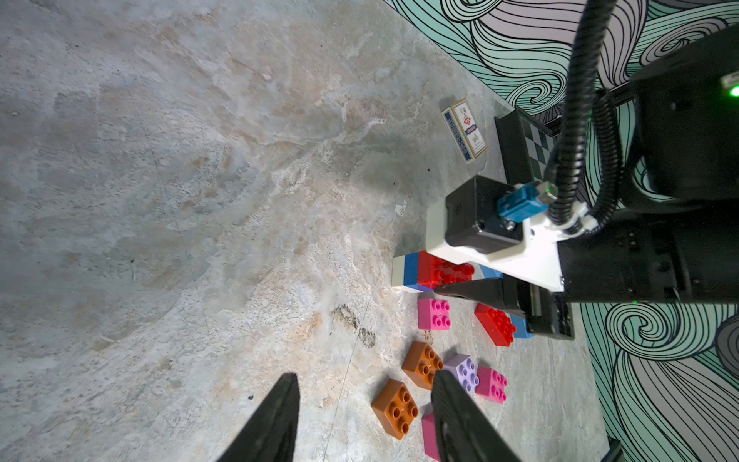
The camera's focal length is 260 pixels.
Input: Is the gap between the camera and the surface at x=360, y=118 smaller than 100 mm?
Output: No.
Input: Is the gap between the camera and the surface at x=78, y=83 smaller than 80 mm?
Output: No.
Input: Is the gap between the camera and the surface at x=142, y=360 smaller than 370 mm?
Output: Yes.
Input: Is the gap between the camera and the surface at x=549, y=262 smaller than 300 mm?
Output: Yes.
Input: Is the gap between the camera and the surface at x=349, y=189 smaller than 500 mm?
Output: Yes.
Input: Is the gap between the camera and the surface at x=235, y=35 smaller than 200 mm?
Output: No.
